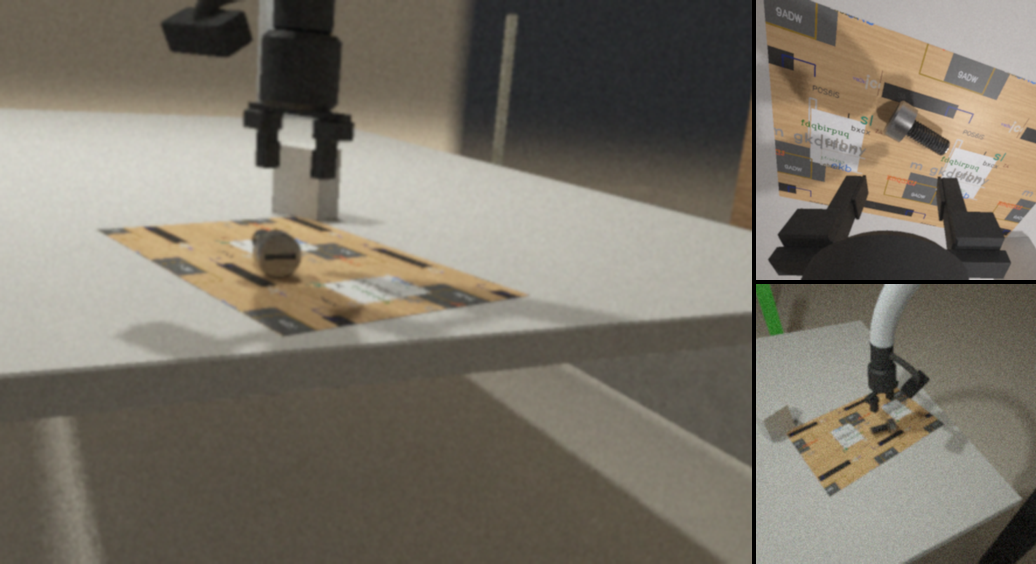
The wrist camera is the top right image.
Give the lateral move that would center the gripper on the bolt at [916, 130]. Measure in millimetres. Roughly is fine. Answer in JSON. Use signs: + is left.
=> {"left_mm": -10}
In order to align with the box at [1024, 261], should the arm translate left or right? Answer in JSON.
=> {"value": "right"}
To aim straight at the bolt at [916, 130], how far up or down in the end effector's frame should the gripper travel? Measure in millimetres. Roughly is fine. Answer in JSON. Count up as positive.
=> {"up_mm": 16}
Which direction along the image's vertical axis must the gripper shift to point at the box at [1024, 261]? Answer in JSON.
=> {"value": "down"}
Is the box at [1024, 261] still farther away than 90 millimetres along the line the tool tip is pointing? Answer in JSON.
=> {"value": false}
